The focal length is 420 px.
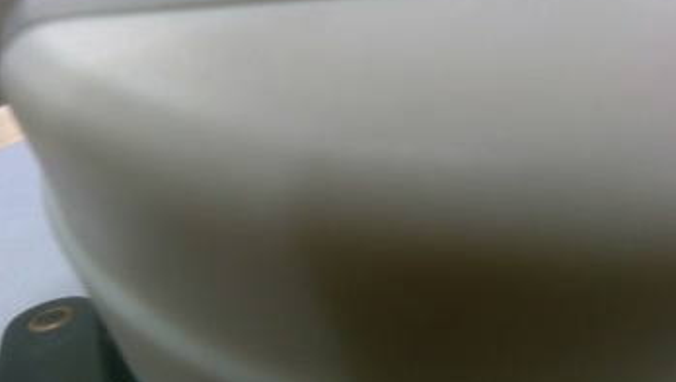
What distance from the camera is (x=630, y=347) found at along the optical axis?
69 mm

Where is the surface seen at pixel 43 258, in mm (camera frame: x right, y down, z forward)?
(-112, 26, 163)

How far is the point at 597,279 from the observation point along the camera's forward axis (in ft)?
0.23

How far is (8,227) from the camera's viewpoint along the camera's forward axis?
0.18m

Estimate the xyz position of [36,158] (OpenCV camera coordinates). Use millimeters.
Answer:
(-135, -14, 191)

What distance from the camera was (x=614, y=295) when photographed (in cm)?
7.0

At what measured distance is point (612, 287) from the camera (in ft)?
0.23

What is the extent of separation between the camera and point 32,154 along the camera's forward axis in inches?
8.28

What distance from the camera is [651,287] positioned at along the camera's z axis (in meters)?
0.07

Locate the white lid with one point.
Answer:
(423, 197)

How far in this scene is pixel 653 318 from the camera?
0.07 metres
